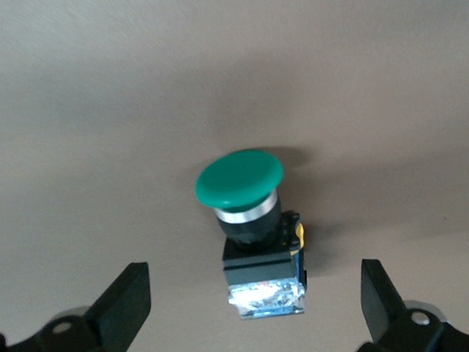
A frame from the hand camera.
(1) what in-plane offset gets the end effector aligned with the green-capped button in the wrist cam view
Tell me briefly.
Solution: About 0.007 m left and 0.044 m up.
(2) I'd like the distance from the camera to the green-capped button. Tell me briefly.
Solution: The green-capped button sits about 0.149 m away.
